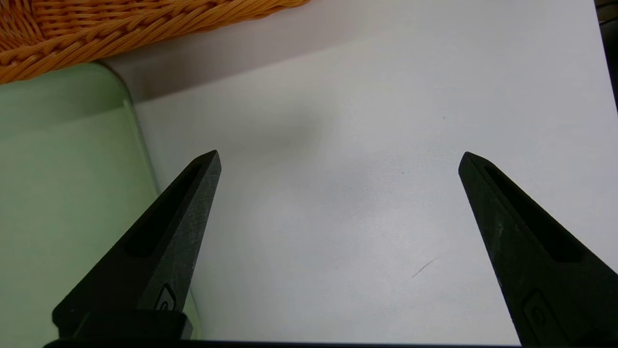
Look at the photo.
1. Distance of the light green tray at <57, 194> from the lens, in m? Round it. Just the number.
0.26
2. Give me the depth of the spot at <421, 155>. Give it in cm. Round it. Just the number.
27
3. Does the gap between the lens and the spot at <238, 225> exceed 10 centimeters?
yes
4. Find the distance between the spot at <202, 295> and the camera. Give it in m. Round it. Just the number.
0.27
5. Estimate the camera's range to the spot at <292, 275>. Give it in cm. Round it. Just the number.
27
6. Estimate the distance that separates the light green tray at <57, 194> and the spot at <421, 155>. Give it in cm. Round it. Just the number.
31
